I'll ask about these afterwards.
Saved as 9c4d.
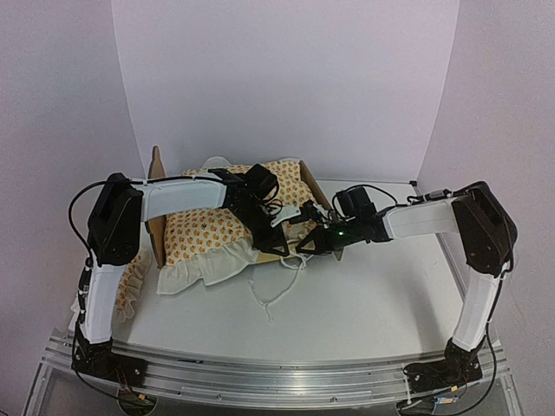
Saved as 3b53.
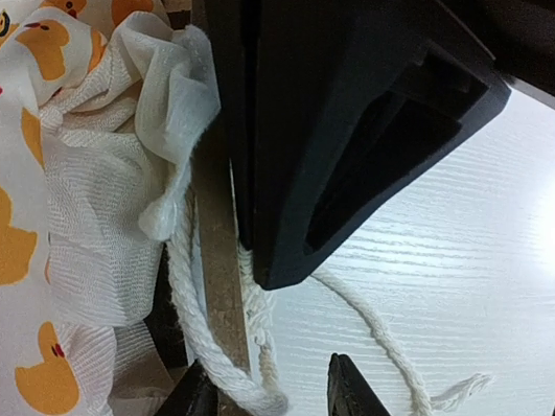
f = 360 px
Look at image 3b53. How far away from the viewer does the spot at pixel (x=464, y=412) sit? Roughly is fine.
8 inches
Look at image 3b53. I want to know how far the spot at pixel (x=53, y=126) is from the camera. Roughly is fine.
3 inches
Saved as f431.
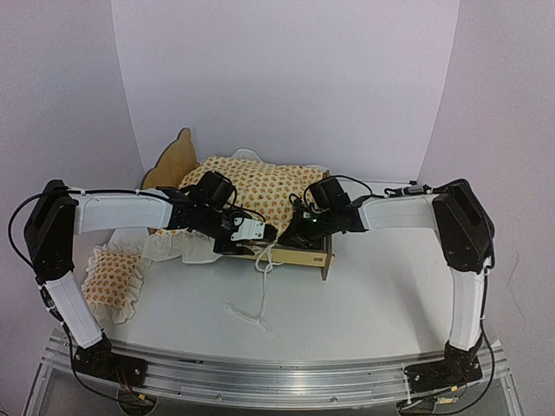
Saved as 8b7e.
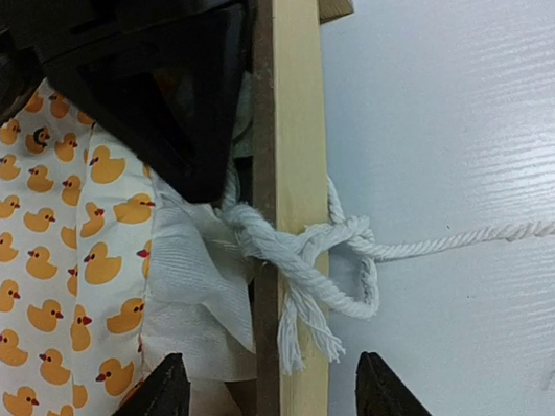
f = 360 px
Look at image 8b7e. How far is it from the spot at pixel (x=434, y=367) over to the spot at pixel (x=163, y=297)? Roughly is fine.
6 inches
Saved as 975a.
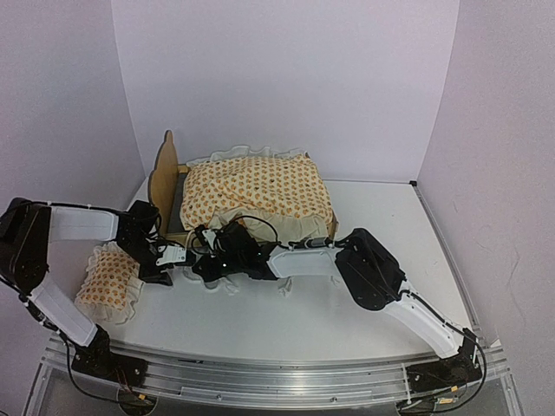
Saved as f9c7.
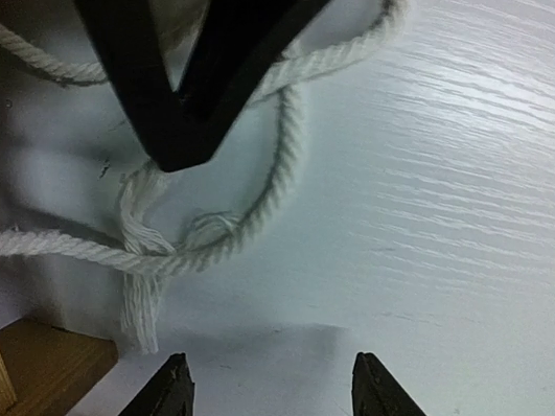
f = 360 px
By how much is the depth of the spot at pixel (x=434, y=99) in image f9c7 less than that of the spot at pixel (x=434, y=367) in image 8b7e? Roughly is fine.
3 inches
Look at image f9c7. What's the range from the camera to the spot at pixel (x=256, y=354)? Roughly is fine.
5 inches
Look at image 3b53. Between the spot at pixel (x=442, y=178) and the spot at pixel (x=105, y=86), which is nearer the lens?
the spot at pixel (x=105, y=86)
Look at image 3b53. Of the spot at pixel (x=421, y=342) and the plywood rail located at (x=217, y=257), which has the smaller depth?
the plywood rail located at (x=217, y=257)
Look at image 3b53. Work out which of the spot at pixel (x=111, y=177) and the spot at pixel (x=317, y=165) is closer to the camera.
the spot at pixel (x=317, y=165)
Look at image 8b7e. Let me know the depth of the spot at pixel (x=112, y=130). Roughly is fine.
4 inches
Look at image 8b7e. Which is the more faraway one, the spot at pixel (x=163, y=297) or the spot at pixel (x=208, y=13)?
the spot at pixel (x=163, y=297)
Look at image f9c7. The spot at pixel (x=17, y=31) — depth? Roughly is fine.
4 inches
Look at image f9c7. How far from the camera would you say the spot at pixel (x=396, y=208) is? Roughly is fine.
4 inches
